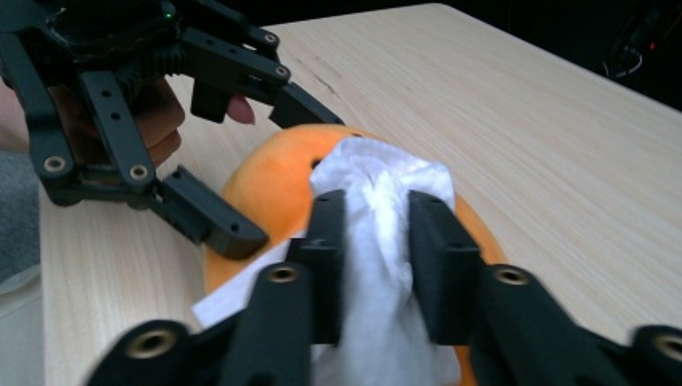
farther from camera: the spot at (95, 216) than the spot at (69, 316)?
(a) No
(b) Yes
b
The spot at (589, 174) closer than the spot at (447, 116)?
(a) Yes
(b) No
a
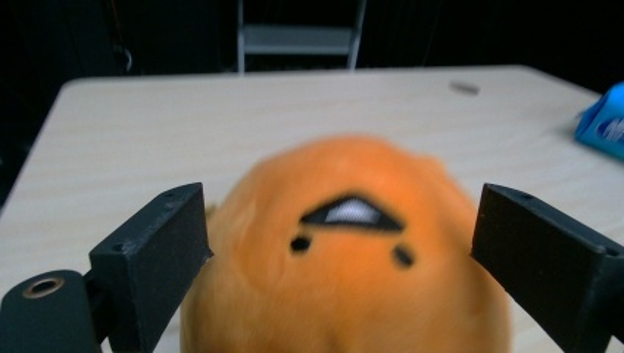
farther from camera: the spot at (68, 219) than the spot at (331, 58)?
(a) Yes
(b) No
b
The spot at (596, 280) closer than the spot at (424, 72)?
(a) Yes
(b) No
a
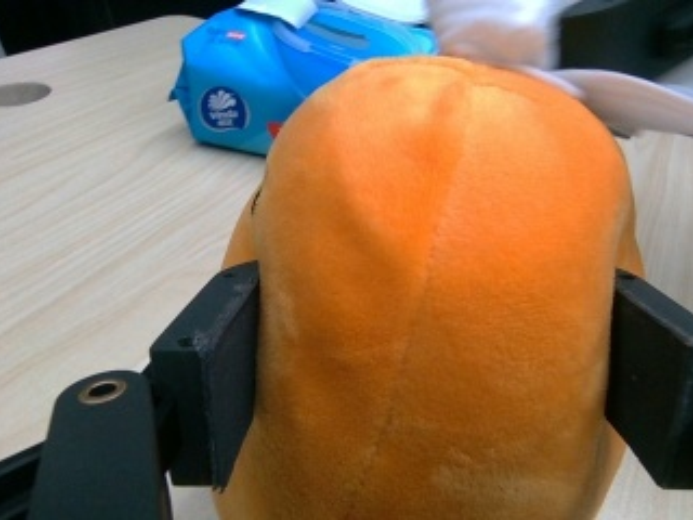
farther from camera: the spot at (27, 89) than the spot at (273, 473)?
(a) No
(b) Yes
b
The spot at (11, 369) closer than the spot at (284, 412)?
(a) Yes
(b) No
b
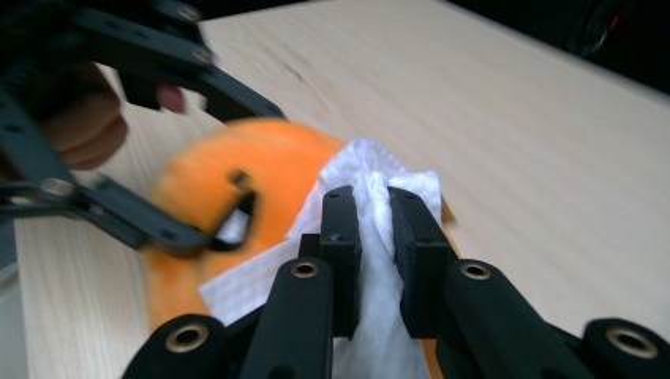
farther from camera: the spot at (530, 21) than the spot at (454, 269)?
(a) Yes
(b) No
a
The spot at (430, 24) closer than the spot at (410, 131)?
(a) Yes
(b) No
b
